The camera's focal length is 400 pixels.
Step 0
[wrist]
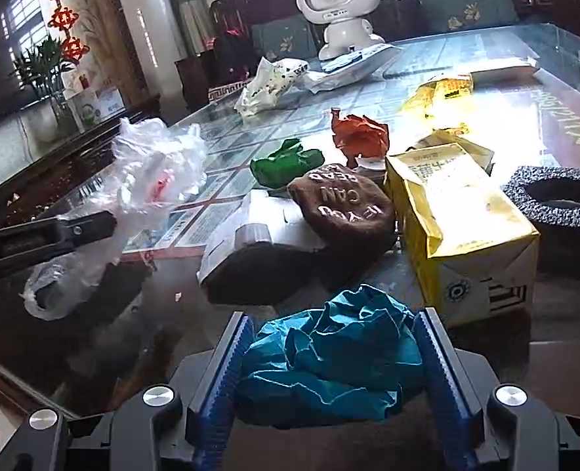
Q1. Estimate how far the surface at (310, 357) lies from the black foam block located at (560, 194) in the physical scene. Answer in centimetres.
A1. 19.2

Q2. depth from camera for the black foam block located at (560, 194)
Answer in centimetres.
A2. 20.0

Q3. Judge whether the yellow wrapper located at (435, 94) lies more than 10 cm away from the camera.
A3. Yes.

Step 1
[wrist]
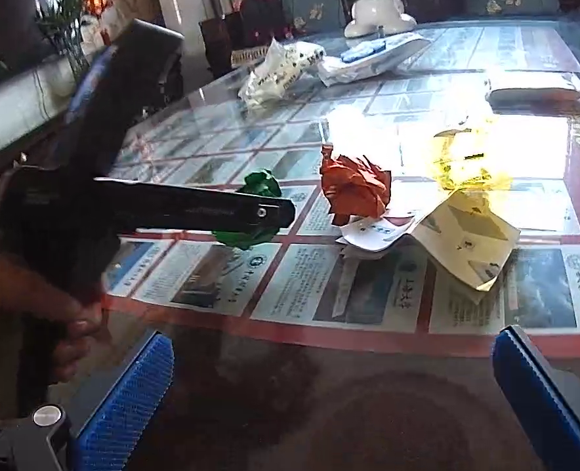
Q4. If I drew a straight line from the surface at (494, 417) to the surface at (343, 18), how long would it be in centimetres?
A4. 217.5

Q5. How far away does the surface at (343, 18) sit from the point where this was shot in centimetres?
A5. 192.0

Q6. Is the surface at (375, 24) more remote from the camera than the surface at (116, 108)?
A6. Yes.

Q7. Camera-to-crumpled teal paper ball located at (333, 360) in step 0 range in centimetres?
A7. 10.0

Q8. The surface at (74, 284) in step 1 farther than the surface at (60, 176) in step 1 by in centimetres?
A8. 2.6

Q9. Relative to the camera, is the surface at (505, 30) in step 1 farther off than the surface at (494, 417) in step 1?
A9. Yes.

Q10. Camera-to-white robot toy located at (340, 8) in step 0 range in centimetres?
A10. 105.7

